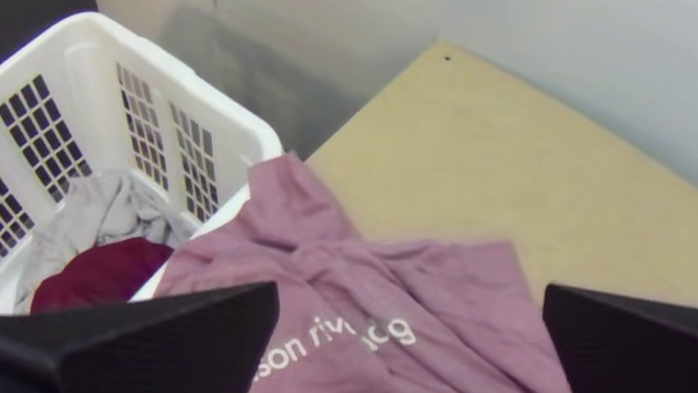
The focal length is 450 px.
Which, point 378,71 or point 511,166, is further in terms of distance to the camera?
point 378,71

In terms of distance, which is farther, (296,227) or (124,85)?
(124,85)

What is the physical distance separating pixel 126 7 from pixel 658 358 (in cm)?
112.9

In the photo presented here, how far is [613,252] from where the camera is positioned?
33.2cm

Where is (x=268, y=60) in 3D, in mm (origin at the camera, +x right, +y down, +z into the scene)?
(-134, -217, 699)

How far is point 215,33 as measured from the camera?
2.444ft

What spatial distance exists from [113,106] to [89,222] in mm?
172

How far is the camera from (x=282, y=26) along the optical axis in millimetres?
624

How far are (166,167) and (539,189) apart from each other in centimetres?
45.8

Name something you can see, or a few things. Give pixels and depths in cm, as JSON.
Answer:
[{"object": "basket", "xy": [203, 101], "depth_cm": 41.2}]

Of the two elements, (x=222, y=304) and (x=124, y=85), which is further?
(x=124, y=85)

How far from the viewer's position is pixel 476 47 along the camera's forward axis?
46.4 cm

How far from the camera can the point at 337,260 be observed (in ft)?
0.954

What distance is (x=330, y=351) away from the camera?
0.265 m

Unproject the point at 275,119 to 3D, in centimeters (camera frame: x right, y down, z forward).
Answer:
(-13.5, -13.7, 79.8)

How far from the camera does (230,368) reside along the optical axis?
0.085 meters

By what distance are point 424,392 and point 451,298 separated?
7.3cm

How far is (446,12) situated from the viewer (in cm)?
45.6
